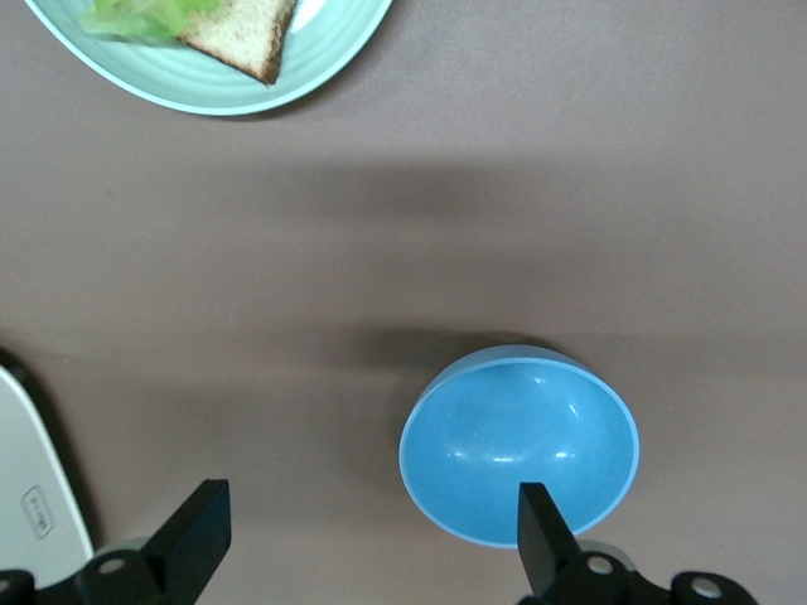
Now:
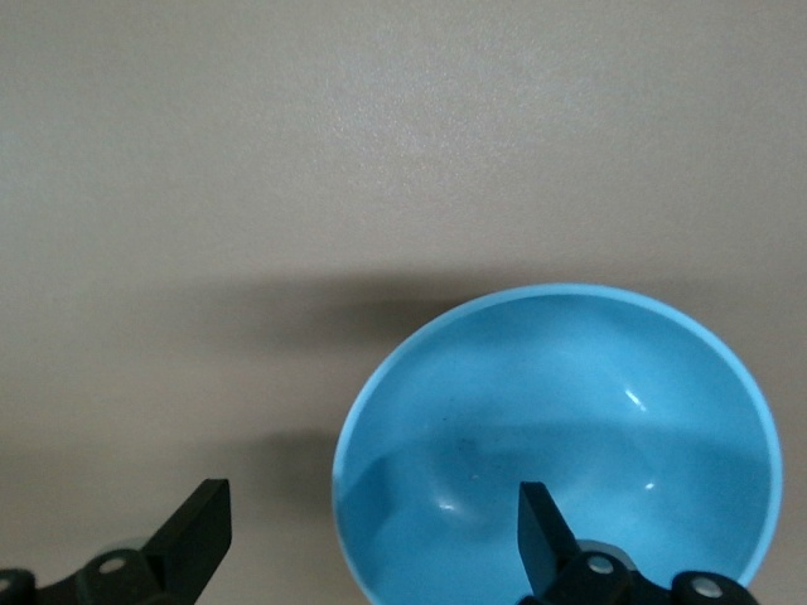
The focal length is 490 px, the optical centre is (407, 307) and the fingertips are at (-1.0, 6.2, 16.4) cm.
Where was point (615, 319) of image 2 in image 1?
[569, 374]
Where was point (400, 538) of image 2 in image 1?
[429, 468]
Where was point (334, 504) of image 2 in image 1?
[400, 451]
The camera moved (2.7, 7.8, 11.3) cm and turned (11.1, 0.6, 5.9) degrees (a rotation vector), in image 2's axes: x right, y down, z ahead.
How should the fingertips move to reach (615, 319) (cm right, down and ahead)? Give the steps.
Match in image 1: (569, 374)
Lens distortion: small
Corrected for the turn = (569, 374) rotated by (-11.1, -0.6, -5.9) degrees = (581, 456)
Shift in y = 456 - 319 = 137 px
Pixels from centre = 456 - 307 = 149 px
Depth = (focal length * move down - pixels from centre * move ahead) / shift = (490 * 7.8 - 149 * 11.3) / 137 = (3822 - 1683.7) / 137 = 2138.3 / 137 = 15.6 cm
Right of the camera = (x - centre x) * depth / focal length = (615 - 407) * 15.6 / 490 = 6.6 cm
Down from the camera = (y - centre y) * depth / focal length = (319 - 307) * 15.6 / 490 = 0.4 cm
From the fingertips = (right, down, depth) - fingertips = (6.6, 0.4, 15.6) - (-1.0, 6.2, 16.4) = (7.6, -5.8, -0.8) cm
Between the fingers? no
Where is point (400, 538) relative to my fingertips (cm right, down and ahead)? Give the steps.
Match in image 1: (429, 468)
Lens distortion: small
Corrected for the turn = (429, 468) rotated by (-11.1, -0.6, -5.9) degrees = (449, 578)
Shift in x = 449 - 400 = 49 px
Pixels from centre = 449 - 407 = 42 px
Depth = (focal length * move right - pixels from centre * move ahead) / shift = (490 * 2.7 - 42 * 11.3) / 49 = (1323 - 474.6) / 49 = 848.4 / 49 = 17.3 cm
Right of the camera = (x - centre x) * depth / focal length = (400 - 407) * 17.3 / 490 = -0.2 cm
Down from the camera = (y - centre y) * depth / focal length = (538 - 307) * 17.3 / 490 = 8.2 cm
From the fingertips = (right, down, depth) - fingertips = (-0.2, 8.2, 17.3) - (-1.0, 6.2, 16.4) = (0.8, 2.0, 0.9) cm
Between the fingers? no
